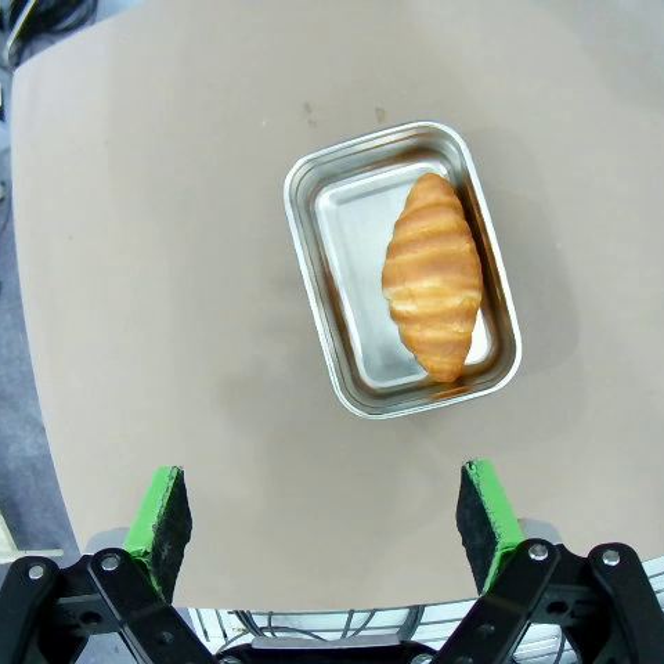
1. Which is bigger in real life, the container at pixel (345,192) or the croissant?
The container
2. Tell me how wide the container at pixel (345,192) is. Round it.
13 cm
3. Q: distance between the croissant at pixel (432,277) and the container at pixel (345,192)? Round it.
10 cm
